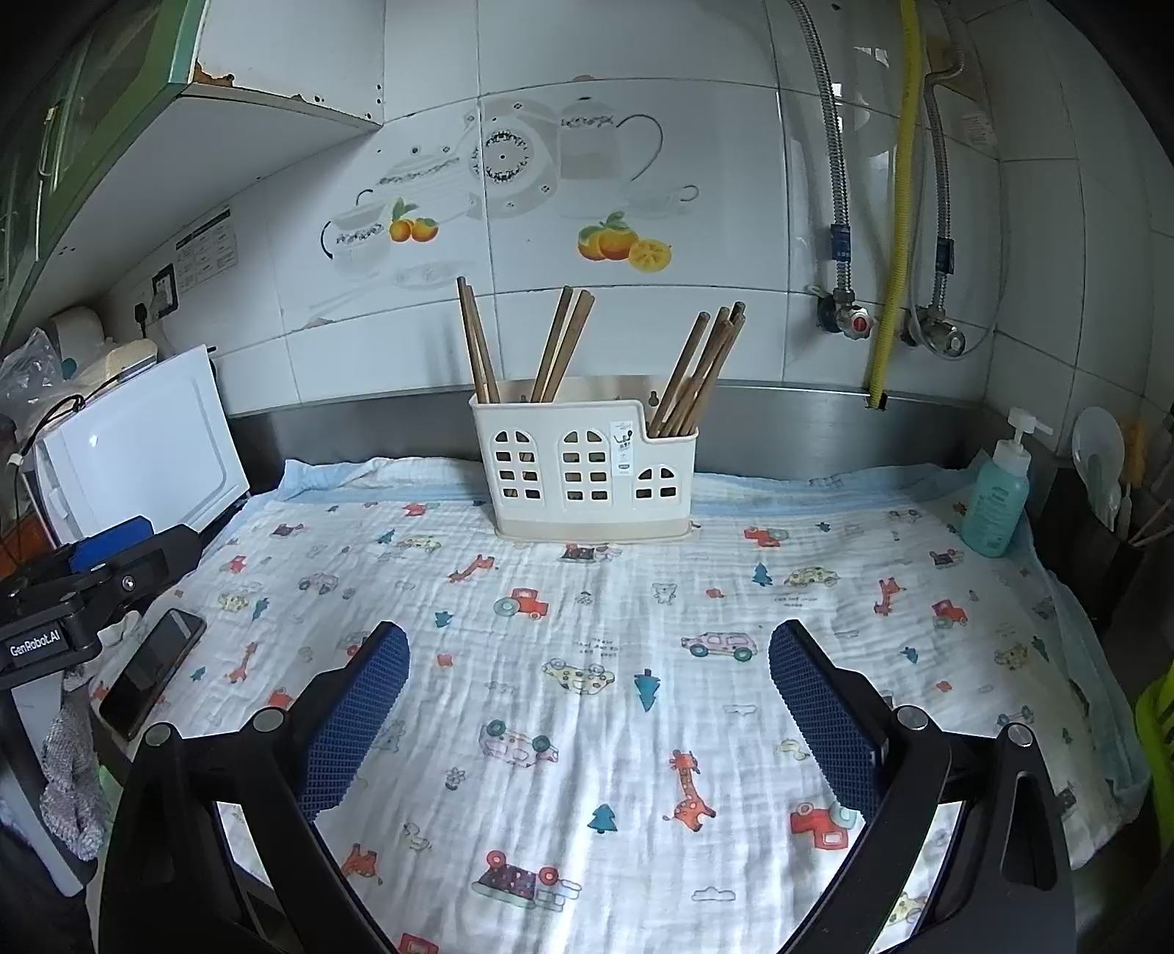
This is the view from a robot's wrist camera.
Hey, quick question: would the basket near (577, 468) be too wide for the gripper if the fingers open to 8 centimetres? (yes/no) Yes.
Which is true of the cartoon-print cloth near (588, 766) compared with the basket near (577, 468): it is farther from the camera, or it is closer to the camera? Closer.
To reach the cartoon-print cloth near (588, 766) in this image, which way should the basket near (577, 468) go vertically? Down.
